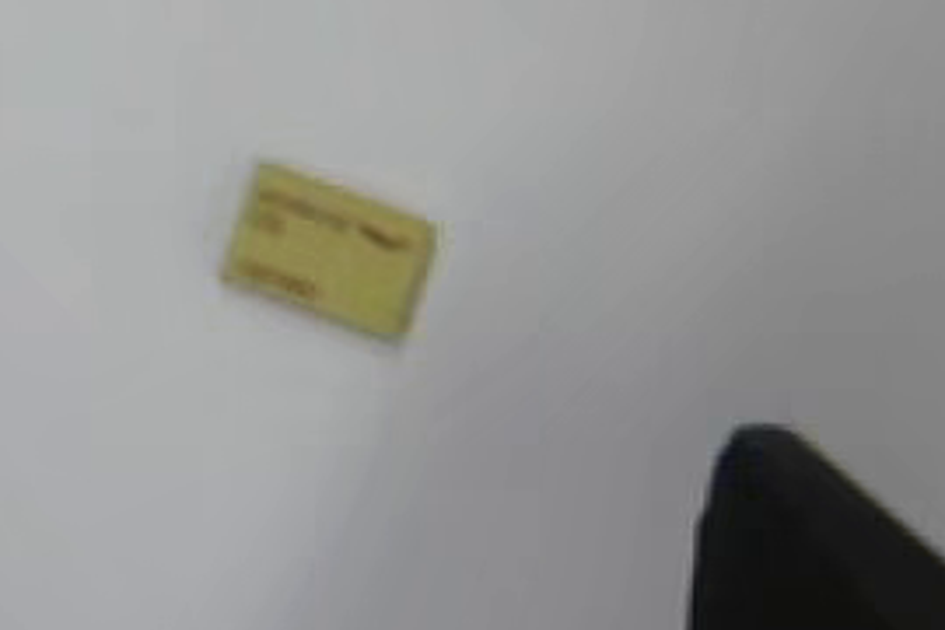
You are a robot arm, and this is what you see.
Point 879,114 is 0 cm above the table.
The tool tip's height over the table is 17 cm.
